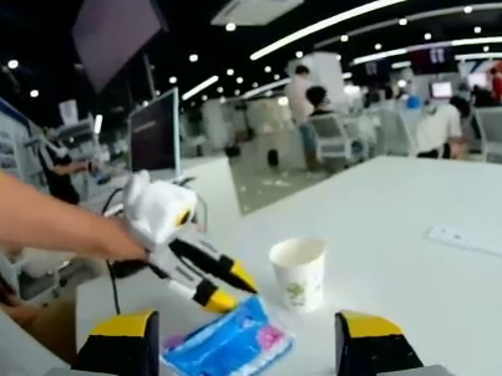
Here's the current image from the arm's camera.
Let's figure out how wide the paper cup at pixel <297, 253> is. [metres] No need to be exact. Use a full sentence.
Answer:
Width-wise, the paper cup at pixel <297, 253> comes in at 0.06 meters.
